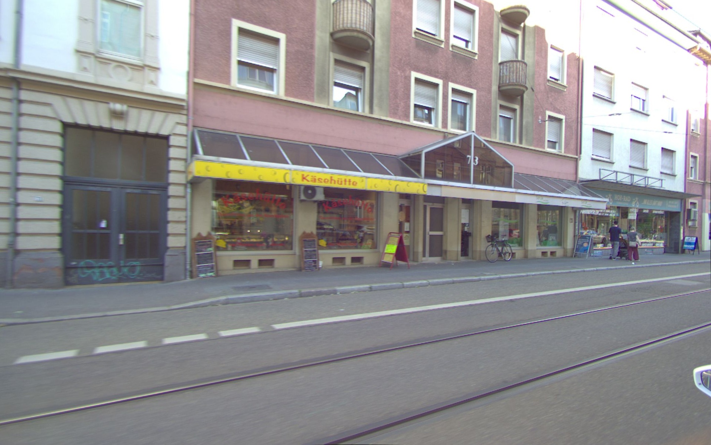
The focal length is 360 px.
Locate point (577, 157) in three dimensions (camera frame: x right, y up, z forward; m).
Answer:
(11.25, 3.31, 18.72)

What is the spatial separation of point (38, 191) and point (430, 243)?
40.3 ft

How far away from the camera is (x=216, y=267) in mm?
9688

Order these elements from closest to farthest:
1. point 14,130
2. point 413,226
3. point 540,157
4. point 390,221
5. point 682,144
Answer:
point 14,130, point 390,221, point 413,226, point 540,157, point 682,144

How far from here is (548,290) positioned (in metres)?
8.55

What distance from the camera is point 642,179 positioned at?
22.2m

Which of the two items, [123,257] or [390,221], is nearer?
[123,257]

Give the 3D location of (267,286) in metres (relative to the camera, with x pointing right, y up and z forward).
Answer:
(-1.99, -1.29, 8.03)

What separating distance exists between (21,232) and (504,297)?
10.3 m

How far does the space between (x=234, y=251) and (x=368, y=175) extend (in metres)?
4.32

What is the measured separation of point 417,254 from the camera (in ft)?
44.6

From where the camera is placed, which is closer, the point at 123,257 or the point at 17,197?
the point at 17,197

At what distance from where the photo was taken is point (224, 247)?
34.5 ft

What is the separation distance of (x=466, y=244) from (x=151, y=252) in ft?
38.0

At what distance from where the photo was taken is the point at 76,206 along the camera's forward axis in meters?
8.49

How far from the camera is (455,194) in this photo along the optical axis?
12388mm

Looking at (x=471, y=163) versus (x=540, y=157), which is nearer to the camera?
(x=471, y=163)

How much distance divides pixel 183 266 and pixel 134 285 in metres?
1.21

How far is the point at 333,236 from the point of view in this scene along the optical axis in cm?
1428

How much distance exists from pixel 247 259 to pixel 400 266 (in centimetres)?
477

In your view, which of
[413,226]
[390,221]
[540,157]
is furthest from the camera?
[540,157]

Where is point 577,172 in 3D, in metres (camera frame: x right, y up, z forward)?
(11.25, 2.57, 18.69)

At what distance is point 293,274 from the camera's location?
9612 millimetres
